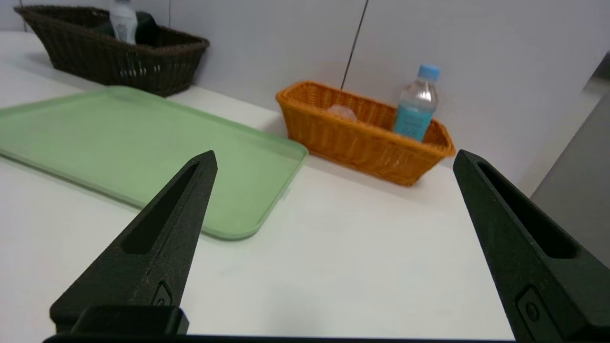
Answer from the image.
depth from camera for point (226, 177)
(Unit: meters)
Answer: 0.405 meters
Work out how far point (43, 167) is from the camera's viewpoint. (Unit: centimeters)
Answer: 33.2 centimeters
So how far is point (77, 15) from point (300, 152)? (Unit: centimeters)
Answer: 56.3 centimeters
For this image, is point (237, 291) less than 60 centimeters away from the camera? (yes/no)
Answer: yes
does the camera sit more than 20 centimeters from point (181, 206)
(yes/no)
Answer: no
